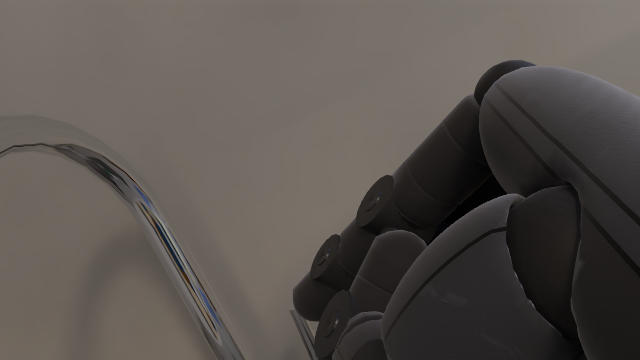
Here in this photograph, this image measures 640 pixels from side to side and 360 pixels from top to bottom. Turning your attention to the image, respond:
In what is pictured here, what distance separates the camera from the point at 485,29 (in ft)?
1.320

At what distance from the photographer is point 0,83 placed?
47.7 centimetres

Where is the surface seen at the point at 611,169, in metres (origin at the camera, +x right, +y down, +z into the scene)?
(0.041, -0.001, 0.078)

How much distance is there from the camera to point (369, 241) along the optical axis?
0.155 meters

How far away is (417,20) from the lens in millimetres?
408

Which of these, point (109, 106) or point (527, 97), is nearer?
point (527, 97)

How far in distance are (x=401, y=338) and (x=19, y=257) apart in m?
0.527

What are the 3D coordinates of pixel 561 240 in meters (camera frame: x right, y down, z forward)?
(0.034, 0.009, 0.079)

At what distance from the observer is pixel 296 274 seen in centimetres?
48.4

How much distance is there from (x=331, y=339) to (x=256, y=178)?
0.335 m

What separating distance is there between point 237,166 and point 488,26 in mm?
224

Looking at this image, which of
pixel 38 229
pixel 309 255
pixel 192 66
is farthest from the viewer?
pixel 38 229

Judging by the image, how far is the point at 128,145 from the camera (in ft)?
1.557

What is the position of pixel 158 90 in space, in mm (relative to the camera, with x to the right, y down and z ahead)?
(-132, -73, 456)

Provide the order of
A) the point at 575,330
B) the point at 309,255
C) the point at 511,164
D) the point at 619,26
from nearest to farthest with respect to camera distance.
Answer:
the point at 575,330, the point at 511,164, the point at 619,26, the point at 309,255

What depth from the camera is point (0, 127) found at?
0.294m

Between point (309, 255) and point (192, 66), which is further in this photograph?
point (309, 255)

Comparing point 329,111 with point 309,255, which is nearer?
point 329,111

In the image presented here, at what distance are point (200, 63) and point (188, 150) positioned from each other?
0.074 metres

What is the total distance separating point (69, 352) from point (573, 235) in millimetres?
573

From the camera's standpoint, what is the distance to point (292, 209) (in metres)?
0.467

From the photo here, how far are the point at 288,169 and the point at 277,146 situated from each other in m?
0.021

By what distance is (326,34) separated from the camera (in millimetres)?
421
